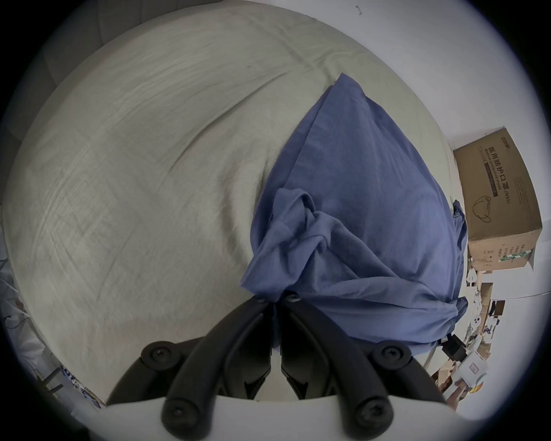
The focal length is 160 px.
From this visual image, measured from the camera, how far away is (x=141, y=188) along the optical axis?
92 mm

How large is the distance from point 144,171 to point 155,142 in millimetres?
27

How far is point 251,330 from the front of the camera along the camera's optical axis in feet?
0.219

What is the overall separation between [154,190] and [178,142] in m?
0.043

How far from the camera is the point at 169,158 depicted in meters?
0.104

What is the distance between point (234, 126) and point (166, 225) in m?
0.097

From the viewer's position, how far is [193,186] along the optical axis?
10.7cm

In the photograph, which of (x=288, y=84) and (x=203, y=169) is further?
(x=288, y=84)

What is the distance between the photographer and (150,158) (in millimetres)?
97

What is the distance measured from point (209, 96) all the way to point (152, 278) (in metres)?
0.164

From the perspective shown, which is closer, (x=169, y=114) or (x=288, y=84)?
(x=169, y=114)

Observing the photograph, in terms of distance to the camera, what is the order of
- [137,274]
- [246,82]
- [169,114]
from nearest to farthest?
1. [137,274]
2. [169,114]
3. [246,82]

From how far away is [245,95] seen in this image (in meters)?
0.127

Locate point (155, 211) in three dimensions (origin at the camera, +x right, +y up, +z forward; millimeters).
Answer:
(-85, 7, 96)

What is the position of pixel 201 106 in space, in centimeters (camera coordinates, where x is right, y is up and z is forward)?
(-6.7, 10.4, 11.5)

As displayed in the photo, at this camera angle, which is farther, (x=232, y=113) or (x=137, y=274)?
(x=232, y=113)

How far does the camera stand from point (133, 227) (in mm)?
87

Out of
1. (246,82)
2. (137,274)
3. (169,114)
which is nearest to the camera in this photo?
(137,274)

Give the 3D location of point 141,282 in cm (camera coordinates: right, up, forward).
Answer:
(-9.6, -4.4, 8.5)

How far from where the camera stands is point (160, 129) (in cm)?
10.2

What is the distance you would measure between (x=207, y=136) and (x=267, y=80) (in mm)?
100

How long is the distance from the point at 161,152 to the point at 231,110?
2.88 inches

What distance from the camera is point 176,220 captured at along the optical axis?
0.100 meters
